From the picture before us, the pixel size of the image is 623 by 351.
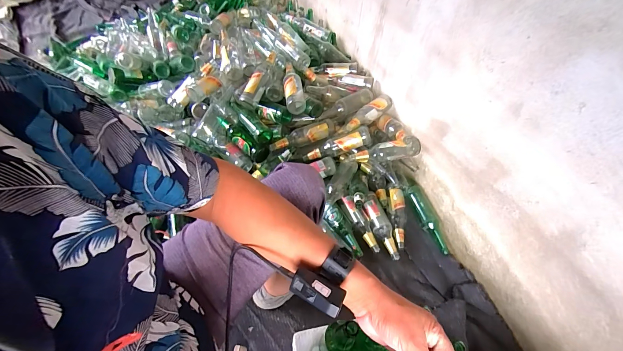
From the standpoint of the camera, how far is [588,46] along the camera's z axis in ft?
1.632

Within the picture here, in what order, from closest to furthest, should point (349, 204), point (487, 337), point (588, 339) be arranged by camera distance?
point (588, 339) < point (487, 337) < point (349, 204)

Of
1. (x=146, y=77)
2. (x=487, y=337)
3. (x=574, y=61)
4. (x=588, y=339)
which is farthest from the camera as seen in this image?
(x=146, y=77)

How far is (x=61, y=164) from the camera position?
8.10 inches

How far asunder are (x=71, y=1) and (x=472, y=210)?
112.41 inches

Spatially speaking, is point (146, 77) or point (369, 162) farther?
point (146, 77)

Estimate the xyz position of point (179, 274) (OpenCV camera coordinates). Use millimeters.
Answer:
(-212, 157, 440)

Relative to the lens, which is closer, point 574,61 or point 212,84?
point 574,61

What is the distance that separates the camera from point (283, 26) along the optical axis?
45.67 inches

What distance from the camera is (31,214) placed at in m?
0.187

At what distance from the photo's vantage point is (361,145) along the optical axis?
1014 millimetres

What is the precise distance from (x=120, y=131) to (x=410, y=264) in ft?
2.959

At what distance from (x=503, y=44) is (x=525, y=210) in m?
0.400

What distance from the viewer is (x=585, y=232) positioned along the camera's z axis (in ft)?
1.868

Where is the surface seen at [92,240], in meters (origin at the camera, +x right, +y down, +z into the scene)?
(-0.168, 0.050, 0.211)

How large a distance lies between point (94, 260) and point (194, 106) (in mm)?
944

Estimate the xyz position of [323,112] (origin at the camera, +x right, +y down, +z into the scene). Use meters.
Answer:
(0.048, -0.250, 1.094)

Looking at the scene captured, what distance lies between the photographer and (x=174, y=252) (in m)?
0.456

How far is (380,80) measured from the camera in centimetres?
116.3

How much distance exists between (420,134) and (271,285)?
0.710m

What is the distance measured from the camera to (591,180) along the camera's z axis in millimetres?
539

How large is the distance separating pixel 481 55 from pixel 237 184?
0.692m

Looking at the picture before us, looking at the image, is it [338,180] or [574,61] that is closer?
[574,61]
